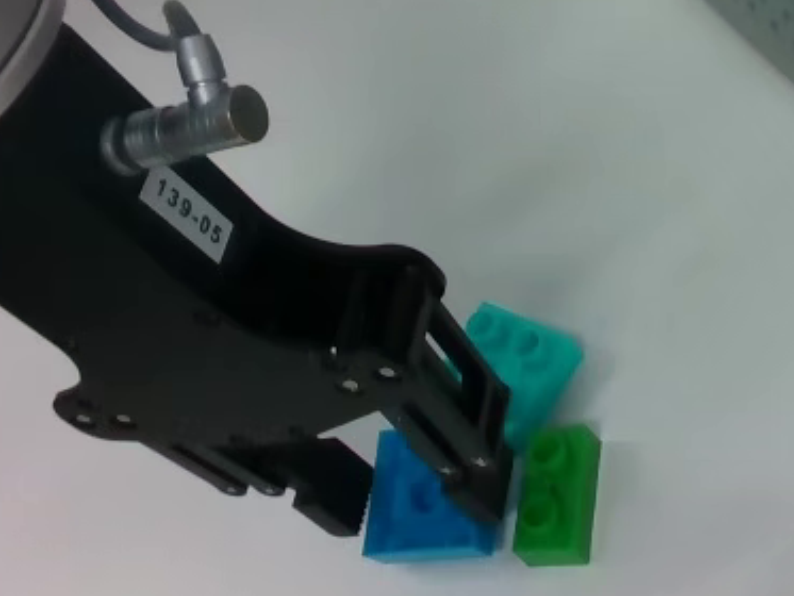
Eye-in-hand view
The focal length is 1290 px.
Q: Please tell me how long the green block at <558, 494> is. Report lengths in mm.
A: 32 millimetres
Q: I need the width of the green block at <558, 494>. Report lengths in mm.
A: 18 millimetres
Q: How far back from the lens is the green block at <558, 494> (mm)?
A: 298 millimetres
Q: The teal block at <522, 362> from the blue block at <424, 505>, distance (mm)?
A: 42 millimetres
